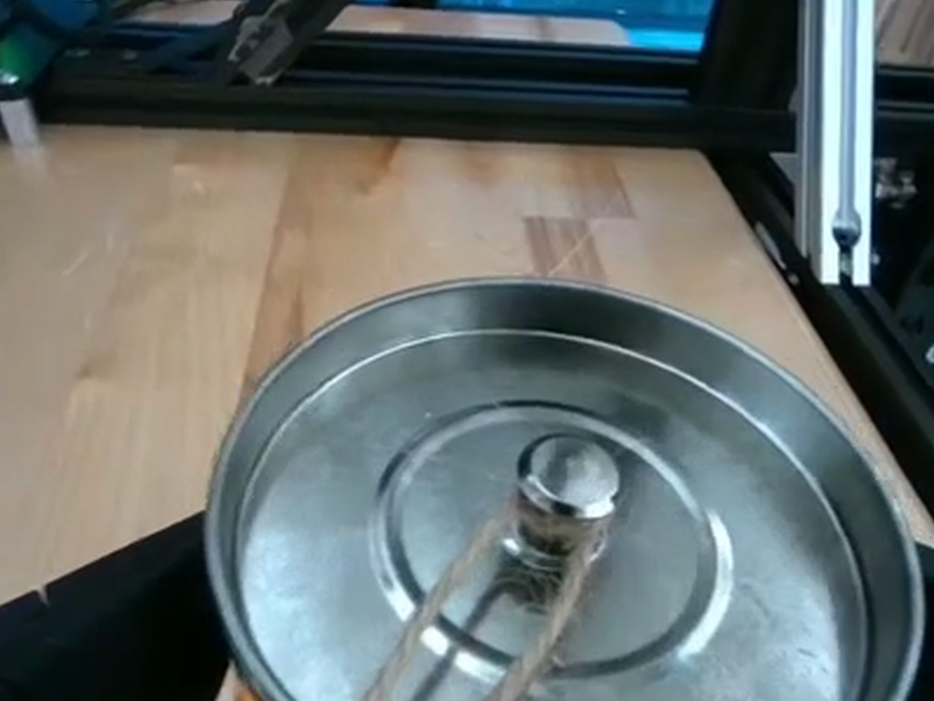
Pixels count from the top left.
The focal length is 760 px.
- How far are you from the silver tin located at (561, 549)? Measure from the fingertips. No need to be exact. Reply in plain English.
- It's 3 centimeters.
